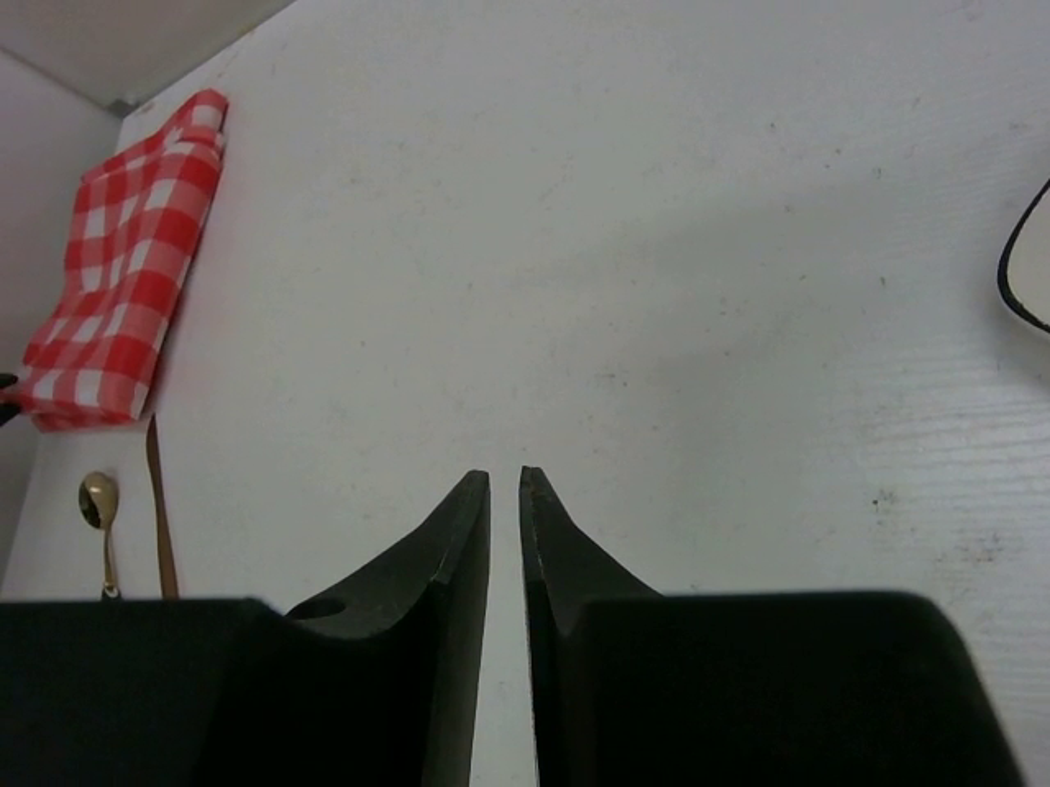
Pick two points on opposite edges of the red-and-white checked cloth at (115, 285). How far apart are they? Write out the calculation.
Physical span ≈ 29.8 cm
Endpoints: (63, 428), (180, 109)
Span in pixels = √((180 − 63)² + (428 − 109)²) = 340 px
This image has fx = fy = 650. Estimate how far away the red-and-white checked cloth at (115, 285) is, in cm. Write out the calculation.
Distance = focal length × physical span ÷ span in pixels = 650 × 29.8 ÷ 340 = 57.0 cm
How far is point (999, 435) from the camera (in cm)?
20.3
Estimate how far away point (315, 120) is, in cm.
47.8
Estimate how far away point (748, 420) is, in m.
0.248
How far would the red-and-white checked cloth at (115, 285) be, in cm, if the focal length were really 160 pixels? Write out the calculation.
Distance = focal length × physical span ÷ span in pixels = 160 × 29.8 ÷ 340 = 14.0 cm
